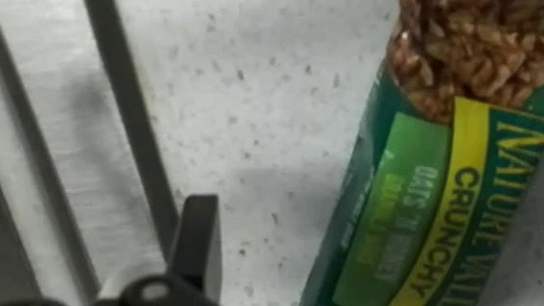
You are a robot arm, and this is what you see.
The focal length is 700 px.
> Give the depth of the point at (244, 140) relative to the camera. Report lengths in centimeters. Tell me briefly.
Close to 18.3 cm.
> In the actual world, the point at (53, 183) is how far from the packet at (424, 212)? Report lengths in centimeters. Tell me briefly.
Looks like 10.2 cm.
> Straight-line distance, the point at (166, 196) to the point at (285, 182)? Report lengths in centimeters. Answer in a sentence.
It comes to 3.4 cm.
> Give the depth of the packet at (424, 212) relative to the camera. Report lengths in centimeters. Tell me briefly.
Approximately 15.8 cm.
